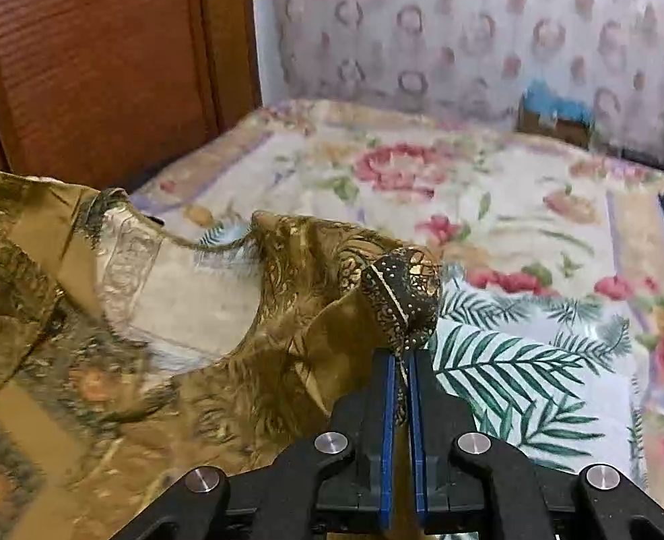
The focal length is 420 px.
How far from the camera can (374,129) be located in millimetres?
1260

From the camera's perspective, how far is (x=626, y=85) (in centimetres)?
134.4

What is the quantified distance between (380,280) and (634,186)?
1.154 metres

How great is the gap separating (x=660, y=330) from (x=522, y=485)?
72.0 centimetres

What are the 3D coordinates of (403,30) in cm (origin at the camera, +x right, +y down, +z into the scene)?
(29.6, -112.0, 170.1)

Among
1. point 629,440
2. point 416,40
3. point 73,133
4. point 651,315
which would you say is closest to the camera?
point 629,440

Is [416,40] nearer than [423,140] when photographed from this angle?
No

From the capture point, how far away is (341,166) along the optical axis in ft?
3.559

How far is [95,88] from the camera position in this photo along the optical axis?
0.879 m

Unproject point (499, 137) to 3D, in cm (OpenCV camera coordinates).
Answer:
(50.7, -41.3, 116.8)

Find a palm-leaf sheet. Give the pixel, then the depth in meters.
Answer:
(511, 377), 0.244 meters

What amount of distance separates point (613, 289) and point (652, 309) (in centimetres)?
8.6

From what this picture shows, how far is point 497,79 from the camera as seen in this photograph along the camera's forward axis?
5.422 ft

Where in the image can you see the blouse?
[87, 404]

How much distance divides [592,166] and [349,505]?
1243 mm

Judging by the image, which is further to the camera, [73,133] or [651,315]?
[73,133]

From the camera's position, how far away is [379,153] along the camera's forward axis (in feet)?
3.704

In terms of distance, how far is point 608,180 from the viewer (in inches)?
37.25

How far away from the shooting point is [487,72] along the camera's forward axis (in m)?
1.658
